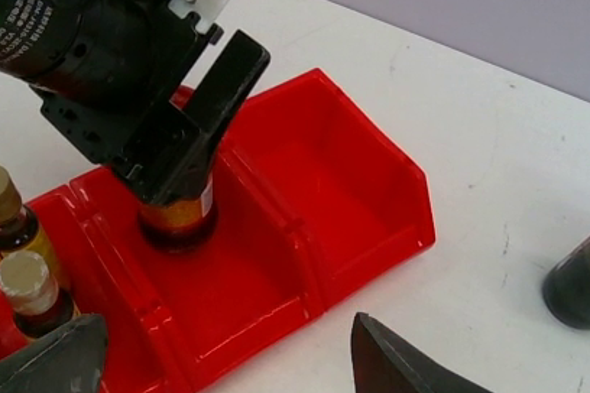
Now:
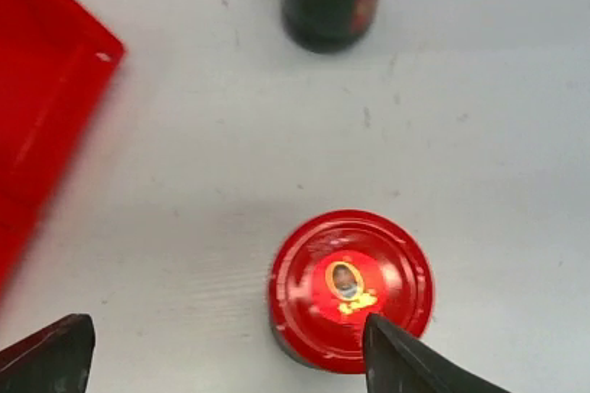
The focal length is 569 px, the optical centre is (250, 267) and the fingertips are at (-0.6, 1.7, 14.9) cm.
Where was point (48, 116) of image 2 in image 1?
[367, 257]
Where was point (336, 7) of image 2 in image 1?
out of view
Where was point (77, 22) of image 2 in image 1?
[421, 214]
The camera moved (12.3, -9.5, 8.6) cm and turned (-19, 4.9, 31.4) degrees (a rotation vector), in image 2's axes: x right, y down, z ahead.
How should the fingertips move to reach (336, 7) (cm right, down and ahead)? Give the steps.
Match in image 1: out of view, so can't triangulate
Depth by eye ≈ 33.4 cm
Right of the camera = (x − centre x) × depth / focal length = (336 − 250) × 33.4 / 569 = 5.0 cm
Down from the camera = (y − centre y) × depth / focal length = (7 − 267) × 33.4 / 569 = -15.3 cm
Offset = (right, down, depth) − fingertips = (5.0, -15.3, 33.4) − (-0.6, 1.7, 14.9) = (5.6, -17.0, 18.5) cm
Between the fingers? no
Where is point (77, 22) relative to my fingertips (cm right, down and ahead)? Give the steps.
Match in image 1: (421, 214)
Lens distortion: small
With the camera's turn undone = (421, 214) rotated by (19, -4.9, -31.4) degrees = (276, -57)
Shift in x = 276 − 77 = 199 px
Pixels from centre = 276 − 250 = 26 px
Depth = (focal length × move right − pixels from centre × move ahead) / shift = (569 × 12.3 − 26 × 8.6) / 199 = (6998.7 − 223.6) / 199 = 6775.1 / 199 = 34.0 cm
Right of the camera ≈ -10.5 cm
Down from the camera ≈ -14.8 cm
Offset = (right, down, depth) − fingertips = (-10.5, -14.8, 34.0) − (-0.6, 1.7, 14.9) = (-9.9, -16.5, 19.1) cm
Between the fingers? no
